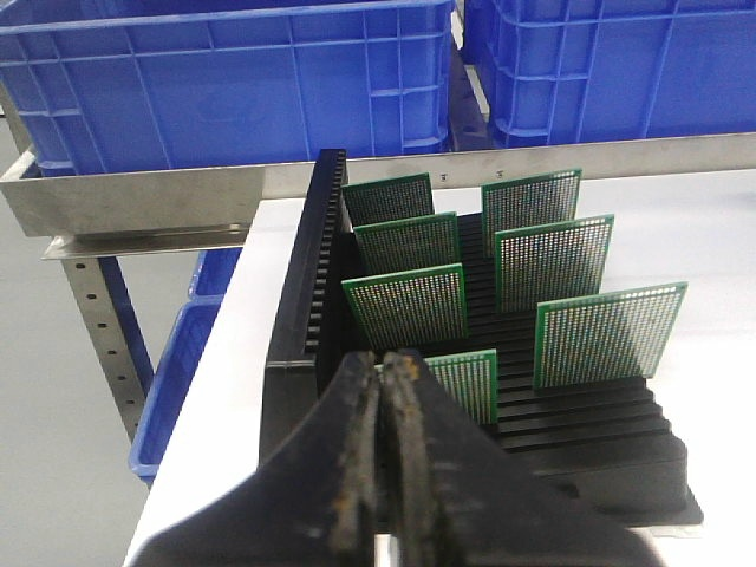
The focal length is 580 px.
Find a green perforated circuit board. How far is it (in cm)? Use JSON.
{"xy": [547, 262], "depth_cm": 32.8}
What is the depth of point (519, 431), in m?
0.280
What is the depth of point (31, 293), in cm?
184.4
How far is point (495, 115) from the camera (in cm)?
59.5
